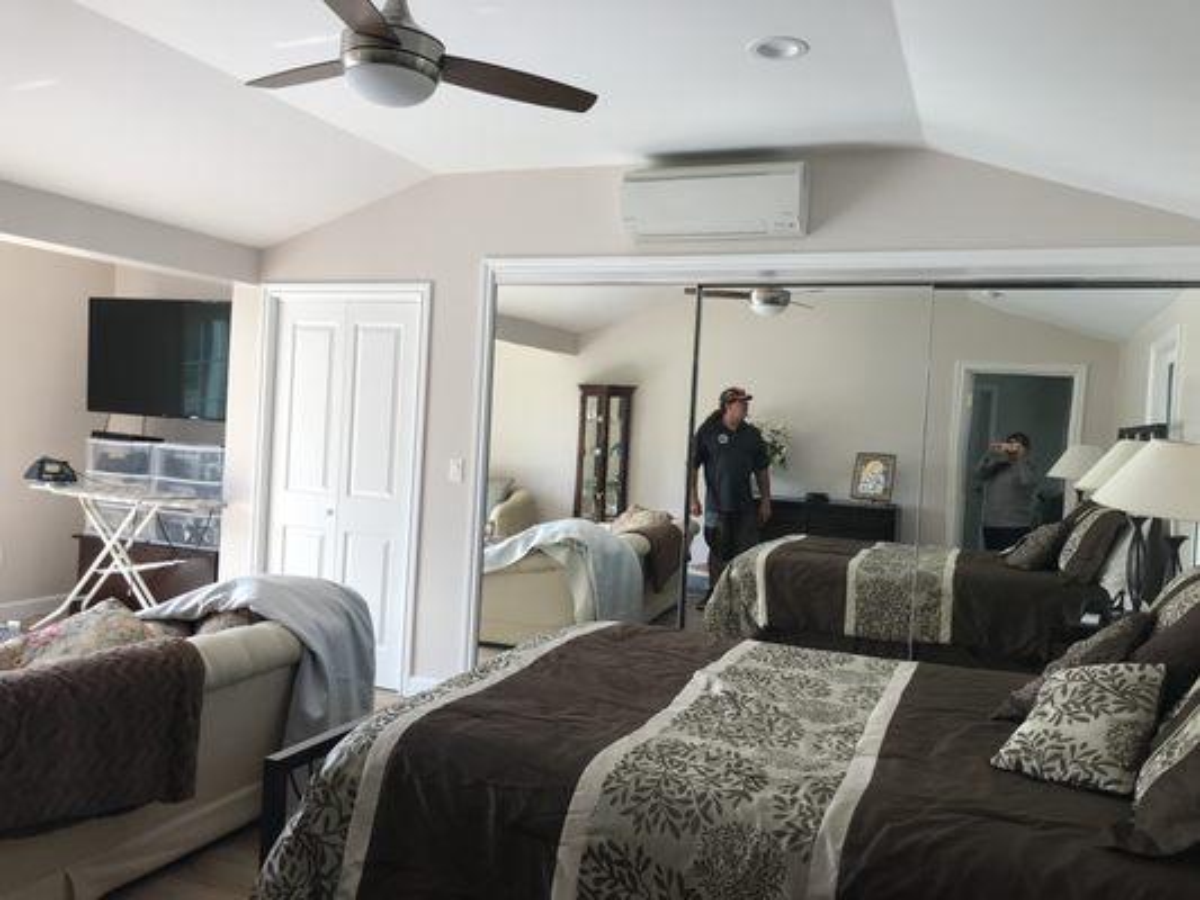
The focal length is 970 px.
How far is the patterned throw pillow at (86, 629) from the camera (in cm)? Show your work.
Endpoints: (17, 664), (154, 629)
True size ≈ 41.4 cm
Apparent size = √((154 − 17)² + (664 − 629)²) = 141 px
Depth = focal length × true size / apparent size = 970 × 41.4 / 141 = 284.8 cm
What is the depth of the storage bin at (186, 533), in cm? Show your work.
Endpoints: (153, 527), (220, 532)
True size ≈ 40.4 cm
Apparent size = √((220 − 153)² + (532 − 527)²) = 67 px
Depth = focal length × true size / apparent size = 970 × 40.4 / 67 = 584.9 cm
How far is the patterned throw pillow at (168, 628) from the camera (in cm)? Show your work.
Endpoints: (145, 628), (195, 629)
True size ≈ 16.7 cm
Apparent size = √((195 − 145)² + (629 − 628)²) = 50 px
Depth = focal length × true size / apparent size = 970 × 16.7 / 50 = 324.0 cm
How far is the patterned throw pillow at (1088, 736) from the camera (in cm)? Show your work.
Endpoints: (991, 757), (1144, 757)
True size ≈ 31.8 cm
Apparent size = 1144 − 991 = 153 px
Depth = focal length × true size / apparent size = 970 × 31.8 / 153 = 201.6 cm
